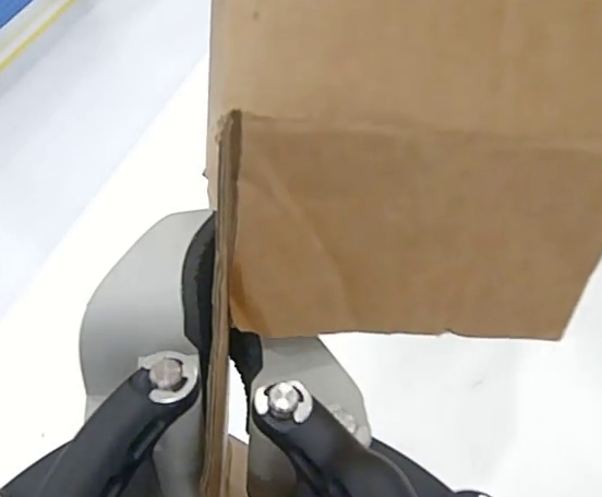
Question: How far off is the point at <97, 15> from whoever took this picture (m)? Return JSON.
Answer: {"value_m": 2.810}

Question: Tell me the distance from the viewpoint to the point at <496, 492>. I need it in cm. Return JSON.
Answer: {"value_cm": 30.1}

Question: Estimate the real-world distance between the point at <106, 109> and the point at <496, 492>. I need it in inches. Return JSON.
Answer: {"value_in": 82.1}

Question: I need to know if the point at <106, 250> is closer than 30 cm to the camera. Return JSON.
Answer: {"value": false}

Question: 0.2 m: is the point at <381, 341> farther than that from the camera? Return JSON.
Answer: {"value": true}

